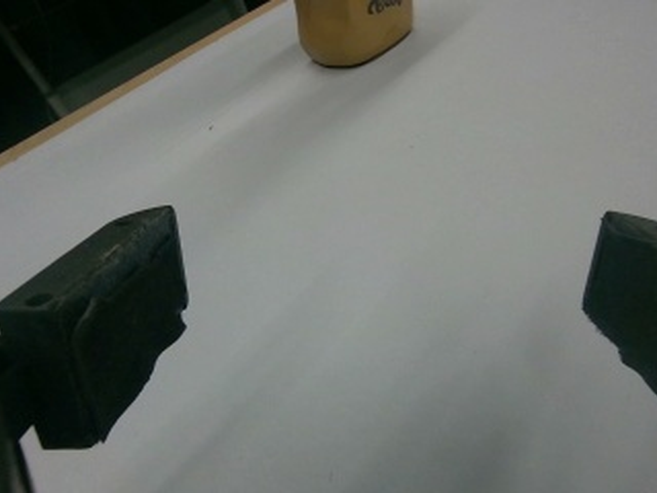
Question: Depth check: is the point at [370, 305] in front of the point at [155, 25] from the camera's point of view?
A: Yes
B: No
Answer: A

Question: I want to know how far the point at [109, 21] is from the camera.
A: 3.3m
B: 7.0m
C: 14.9m
D: 1.5m
Answer: D

Question: What distance separates the point at [52, 187] from the point at [109, 21]?
A: 1.5m
B: 6.0m
C: 11.8m
D: 3.0m
Answer: A

